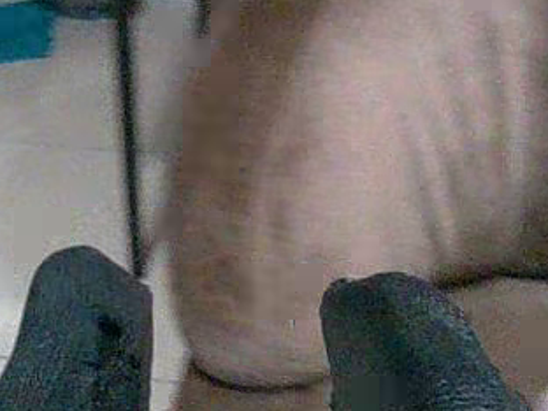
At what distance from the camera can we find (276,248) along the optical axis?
0.465 m

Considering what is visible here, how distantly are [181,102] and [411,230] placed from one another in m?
0.198

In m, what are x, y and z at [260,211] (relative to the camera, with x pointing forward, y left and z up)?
(0.457, 0.009, -0.004)

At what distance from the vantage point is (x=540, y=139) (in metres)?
0.577

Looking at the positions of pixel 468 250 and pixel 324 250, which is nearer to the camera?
pixel 324 250

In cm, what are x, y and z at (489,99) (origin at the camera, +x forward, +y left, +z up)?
(55.0, -15.6, 7.8)

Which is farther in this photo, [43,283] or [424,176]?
[424,176]

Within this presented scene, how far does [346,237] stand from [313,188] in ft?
0.162

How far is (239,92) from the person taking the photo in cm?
46.3

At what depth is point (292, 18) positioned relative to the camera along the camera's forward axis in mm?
477

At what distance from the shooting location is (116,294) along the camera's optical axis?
0.285ft

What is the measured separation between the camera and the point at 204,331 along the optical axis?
0.500 metres

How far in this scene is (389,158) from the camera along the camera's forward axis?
1.663 ft

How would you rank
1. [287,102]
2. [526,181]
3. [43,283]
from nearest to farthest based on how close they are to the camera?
[43,283] → [287,102] → [526,181]

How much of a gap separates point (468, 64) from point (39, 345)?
1.647ft

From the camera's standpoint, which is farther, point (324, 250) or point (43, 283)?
point (324, 250)

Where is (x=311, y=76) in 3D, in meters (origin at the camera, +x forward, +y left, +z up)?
(0.465, -0.023, 0.082)

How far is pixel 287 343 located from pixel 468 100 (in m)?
0.219

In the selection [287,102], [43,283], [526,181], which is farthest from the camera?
[526,181]

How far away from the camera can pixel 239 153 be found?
1.493 ft

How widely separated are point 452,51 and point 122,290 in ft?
1.554

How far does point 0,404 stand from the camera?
0.065 m

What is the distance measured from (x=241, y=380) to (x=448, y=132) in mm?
236
